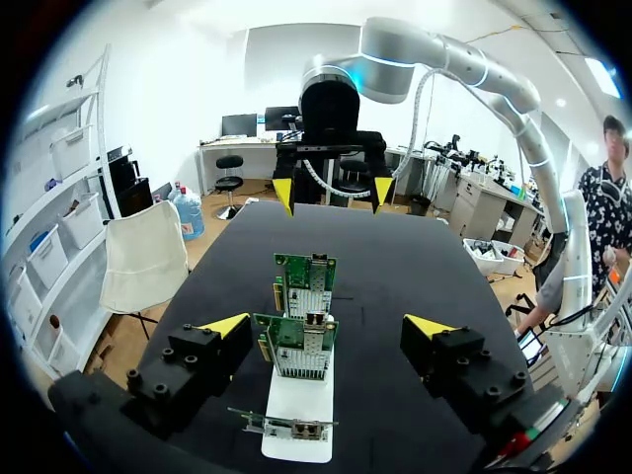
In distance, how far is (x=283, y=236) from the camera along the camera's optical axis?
19.66 inches

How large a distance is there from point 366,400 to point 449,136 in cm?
324.1

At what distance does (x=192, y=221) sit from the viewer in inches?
64.32

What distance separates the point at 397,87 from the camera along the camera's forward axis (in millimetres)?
267

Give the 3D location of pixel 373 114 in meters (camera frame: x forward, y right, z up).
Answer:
(2.393, 0.655, 1.737)

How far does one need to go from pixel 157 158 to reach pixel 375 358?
2.464 m

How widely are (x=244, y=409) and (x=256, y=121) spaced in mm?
3164

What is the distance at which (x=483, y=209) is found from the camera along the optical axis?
1.479 meters

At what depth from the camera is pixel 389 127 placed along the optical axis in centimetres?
246.5

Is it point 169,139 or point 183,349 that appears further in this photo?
point 169,139

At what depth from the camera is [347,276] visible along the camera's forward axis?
402 millimetres

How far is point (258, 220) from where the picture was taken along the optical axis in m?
0.553

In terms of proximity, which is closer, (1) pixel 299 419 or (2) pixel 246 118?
(1) pixel 299 419

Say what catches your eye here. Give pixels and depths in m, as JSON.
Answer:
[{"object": "port", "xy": [314, 322], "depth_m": 0.145}]

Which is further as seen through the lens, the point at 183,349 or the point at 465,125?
the point at 465,125

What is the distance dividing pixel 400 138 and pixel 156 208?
2872mm

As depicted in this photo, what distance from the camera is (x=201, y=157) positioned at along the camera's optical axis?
2.223m

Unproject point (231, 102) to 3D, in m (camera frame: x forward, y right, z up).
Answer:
(2.402, -1.432, 2.124)
